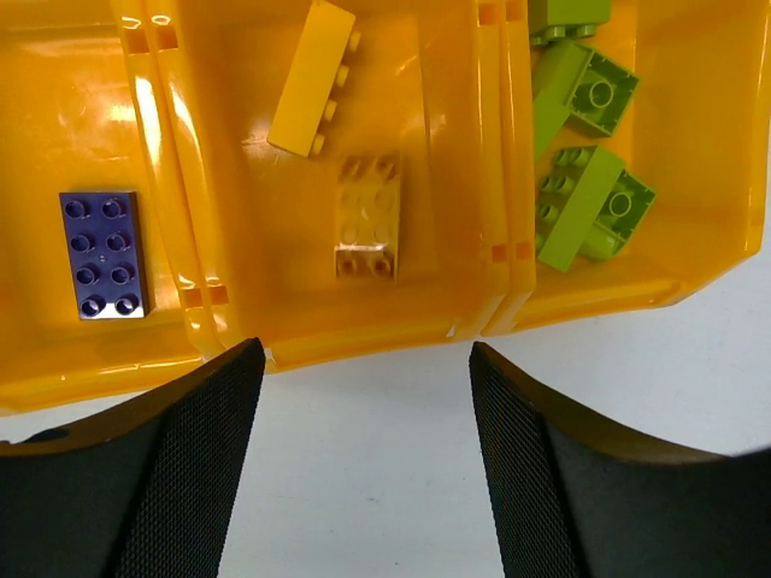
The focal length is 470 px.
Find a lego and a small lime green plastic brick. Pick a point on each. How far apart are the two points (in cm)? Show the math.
Lego: pixel (100, 219), depth ≈ 22.6 cm
Small lime green plastic brick: pixel (555, 18), depth ≈ 21.0 cm
Difference in the image plane ≈ 23.2 cm
Depth difference = 22.6 − 21.0 = 1.6 cm
Distance = √(difference in the image plane² + depth difference²) = √(23.2² + 1.6²) = 23.3 cm
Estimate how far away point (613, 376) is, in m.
0.31
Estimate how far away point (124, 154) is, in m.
0.23
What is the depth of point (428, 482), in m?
0.31
